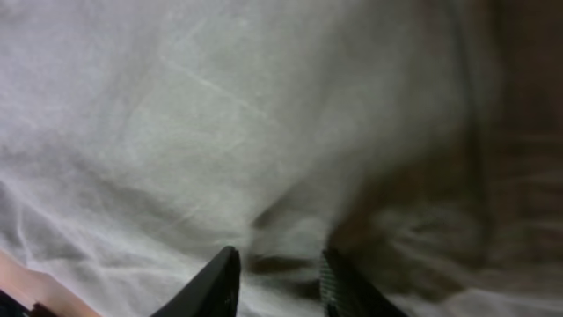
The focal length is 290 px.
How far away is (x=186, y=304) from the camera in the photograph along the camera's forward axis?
58 millimetres

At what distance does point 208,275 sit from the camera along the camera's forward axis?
0.071 meters
